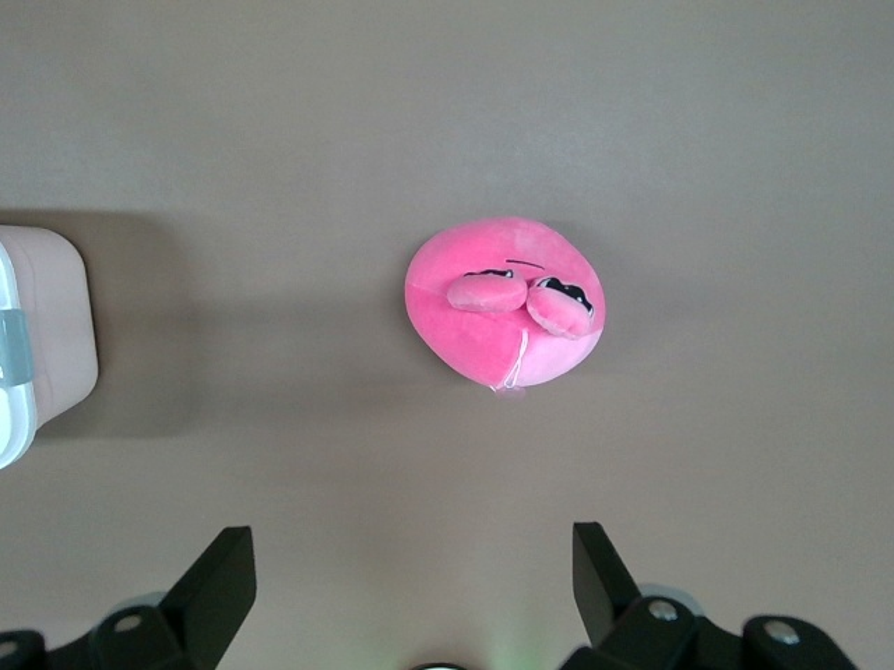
Before I do anything, I need to know how wide the pink plush is. Answer in m. No need to be exact.

0.17

Please determine how far apart the lid at (17, 362) and the black-and-white eye at (551, 282) are. Answer in m. No need to be exact.

0.46

How far does the camera sit from the pink plush (m)? No need to be exact.

0.40

